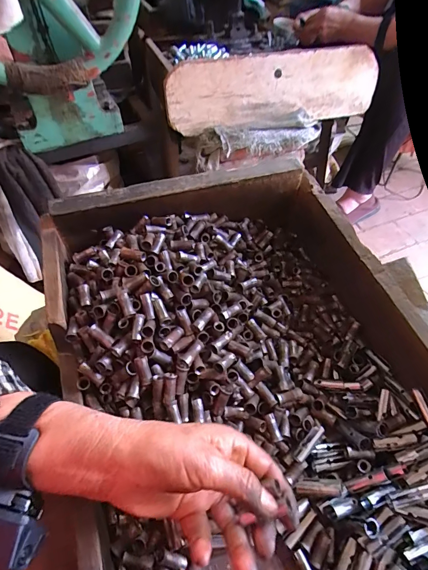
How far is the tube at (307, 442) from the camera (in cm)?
32.4
